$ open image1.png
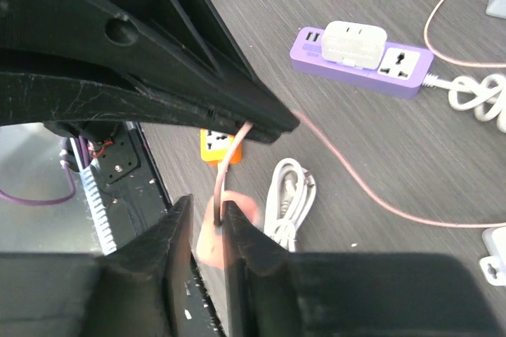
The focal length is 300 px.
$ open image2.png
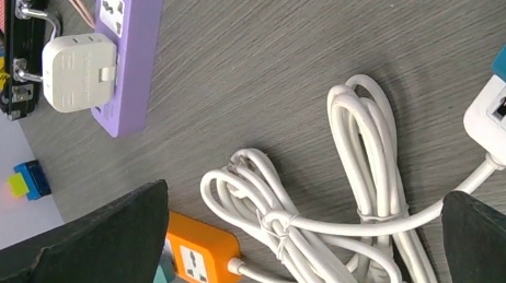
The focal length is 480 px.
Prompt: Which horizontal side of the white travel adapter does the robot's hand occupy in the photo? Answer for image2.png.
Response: right

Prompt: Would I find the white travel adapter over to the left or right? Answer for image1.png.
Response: right

